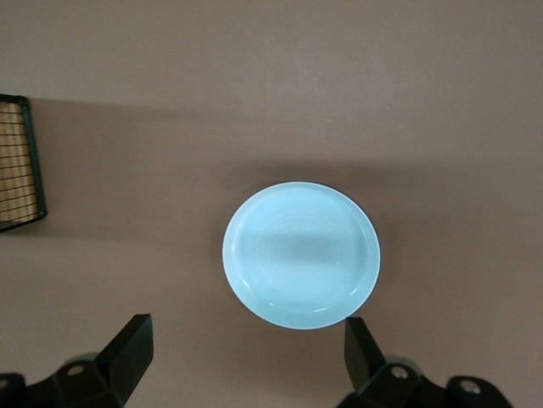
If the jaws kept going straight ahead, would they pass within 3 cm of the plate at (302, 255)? No.
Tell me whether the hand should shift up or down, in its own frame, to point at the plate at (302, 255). Down.
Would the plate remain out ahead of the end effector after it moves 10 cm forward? Yes.
